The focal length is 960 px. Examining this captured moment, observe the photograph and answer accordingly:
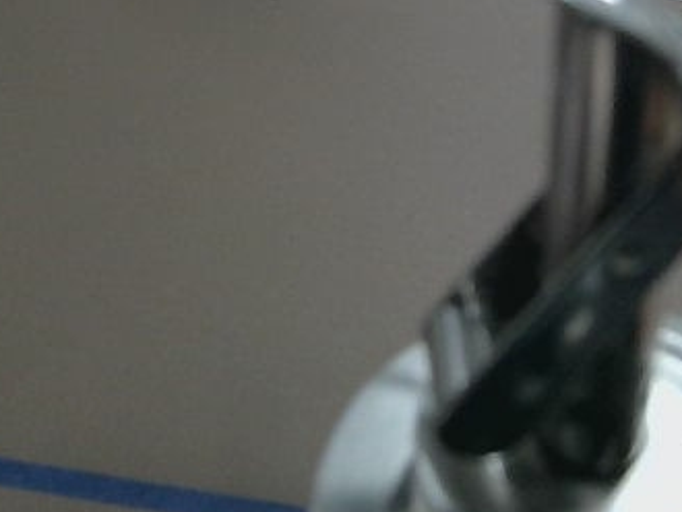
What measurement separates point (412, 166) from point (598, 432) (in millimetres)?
310

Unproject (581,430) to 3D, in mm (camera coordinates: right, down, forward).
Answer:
(40, 29, 158)

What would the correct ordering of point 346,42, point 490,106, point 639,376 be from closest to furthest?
point 639,376 < point 490,106 < point 346,42

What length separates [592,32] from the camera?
5.37 inches

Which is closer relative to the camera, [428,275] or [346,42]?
[428,275]

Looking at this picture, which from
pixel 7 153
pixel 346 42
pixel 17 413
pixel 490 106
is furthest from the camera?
pixel 346 42

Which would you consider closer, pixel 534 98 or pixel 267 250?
pixel 267 250

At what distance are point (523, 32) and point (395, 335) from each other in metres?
0.248

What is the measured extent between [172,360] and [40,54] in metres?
0.218

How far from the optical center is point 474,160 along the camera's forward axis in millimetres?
463

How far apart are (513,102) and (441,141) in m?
0.056

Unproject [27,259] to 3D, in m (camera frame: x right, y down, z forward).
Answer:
(-0.125, 0.001, 0.407)

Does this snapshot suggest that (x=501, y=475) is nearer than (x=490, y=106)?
Yes

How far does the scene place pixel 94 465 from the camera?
13.38 inches

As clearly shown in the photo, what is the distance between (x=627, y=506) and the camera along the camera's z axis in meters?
0.154

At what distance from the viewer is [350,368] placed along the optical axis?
1.217 feet

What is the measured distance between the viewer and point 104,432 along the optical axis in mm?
349

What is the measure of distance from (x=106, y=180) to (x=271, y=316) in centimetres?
11.1

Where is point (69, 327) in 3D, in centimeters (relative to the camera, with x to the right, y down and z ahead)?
(-10.2, 2.7, 38.3)

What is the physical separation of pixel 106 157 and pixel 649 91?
13.93 inches

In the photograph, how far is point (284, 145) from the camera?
0.465m

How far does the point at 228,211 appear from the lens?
432 millimetres

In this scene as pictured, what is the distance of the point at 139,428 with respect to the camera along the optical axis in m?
0.351
